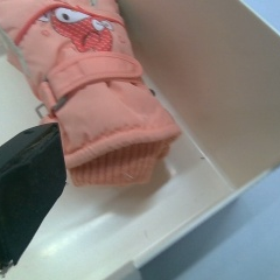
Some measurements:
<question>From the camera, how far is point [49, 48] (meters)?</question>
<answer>0.173 m.</answer>
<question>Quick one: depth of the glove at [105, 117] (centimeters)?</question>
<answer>15.4 cm.</answer>
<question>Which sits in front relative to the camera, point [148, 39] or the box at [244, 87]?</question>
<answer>The box at [244, 87].</answer>
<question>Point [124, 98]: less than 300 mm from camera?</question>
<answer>Yes.</answer>
